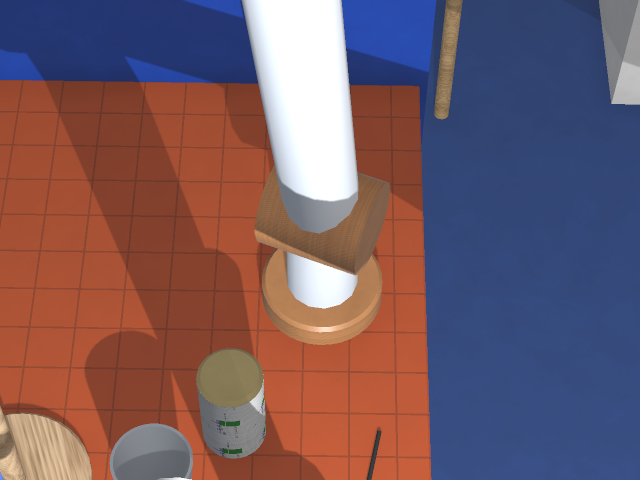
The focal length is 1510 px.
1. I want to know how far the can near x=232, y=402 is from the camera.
approximately 1.5 metres
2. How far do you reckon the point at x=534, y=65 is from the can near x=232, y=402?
approximately 1.6 metres
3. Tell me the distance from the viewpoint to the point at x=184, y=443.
approximately 1.5 metres
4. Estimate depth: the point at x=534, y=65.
approximately 2.9 metres
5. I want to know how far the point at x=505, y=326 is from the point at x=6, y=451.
approximately 1.3 metres
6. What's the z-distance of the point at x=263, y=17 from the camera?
approximately 1.1 metres
